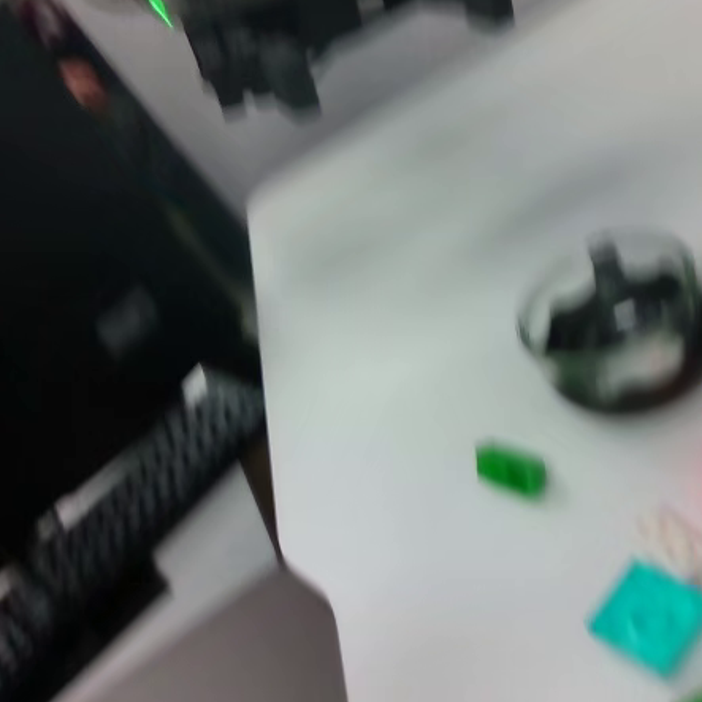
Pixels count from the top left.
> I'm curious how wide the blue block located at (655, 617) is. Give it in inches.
Around 1.3 inches.
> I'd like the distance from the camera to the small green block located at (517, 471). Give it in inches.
Around 15.9 inches.
